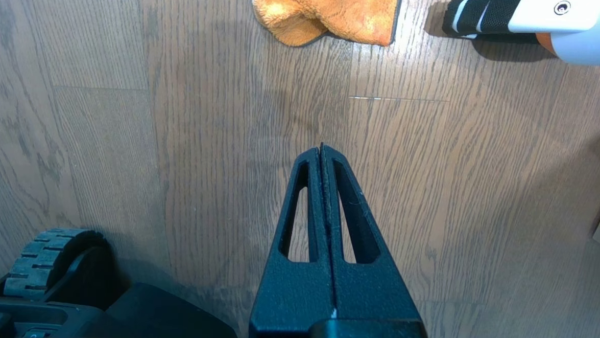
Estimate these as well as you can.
[request] Identify whichever of the spot at pixel <449, 289> and the spot at pixel <483, 153> lies farther from the camera.
[reply] the spot at pixel <449, 289>
[request] What depth would a depth sensor at the camera report for the spot at pixel <22, 309>? A rough figure will do.
[reply] 337 millimetres
[request] Let me know the depth of the spot at pixel <565, 160>. A rough figure will do.
[reply] 440 millimetres
[request] Straight-line distance, the spot at pixel <575, 155> to the spot at pixel <48, 319>? A rough figure will do.
[reply] 662 millimetres
[request] From where this photo was taken, how far away is the spot at pixel <575, 155>? A rough figure will do.
[reply] 437 millimetres
[request] How far does the camera sit from the spot at pixel <388, 116>? A rough figure will do.
[reply] 426 millimetres
[request] At what distance from the camera does the spot at pixel <48, 319> appear? A rough figure will do.
[reply] 341 millimetres
